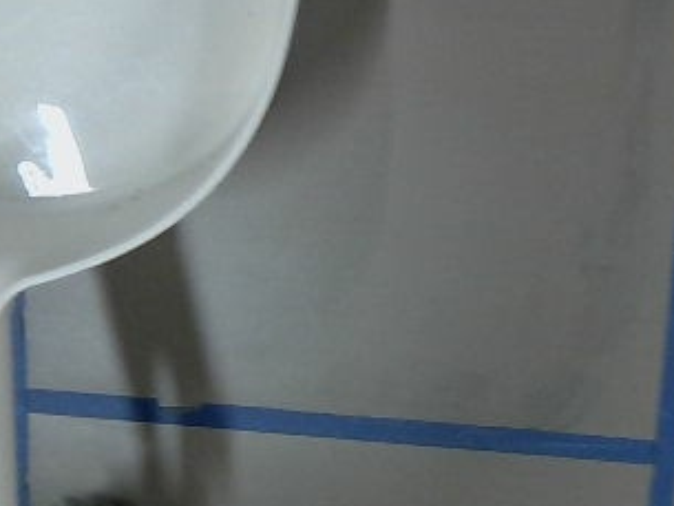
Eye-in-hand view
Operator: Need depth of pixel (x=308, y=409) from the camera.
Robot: 15.1 inches.
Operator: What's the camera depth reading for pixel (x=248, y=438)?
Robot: 15.3 inches.
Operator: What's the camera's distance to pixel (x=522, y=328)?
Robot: 14.3 inches.
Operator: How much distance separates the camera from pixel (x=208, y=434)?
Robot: 15.4 inches.
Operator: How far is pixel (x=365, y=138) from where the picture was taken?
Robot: 13.9 inches.
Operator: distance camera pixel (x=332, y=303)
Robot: 14.6 inches.
